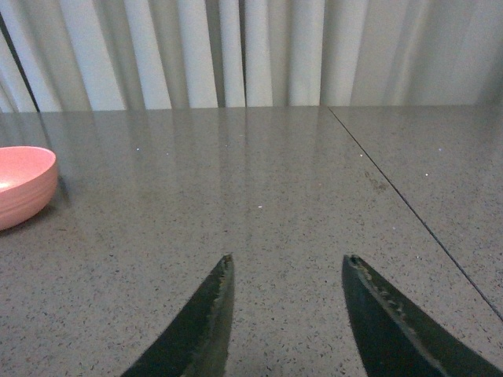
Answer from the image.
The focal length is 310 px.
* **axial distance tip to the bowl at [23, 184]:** 7 inches
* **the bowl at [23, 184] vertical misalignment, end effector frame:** Down: 3 inches
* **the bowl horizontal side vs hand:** Left
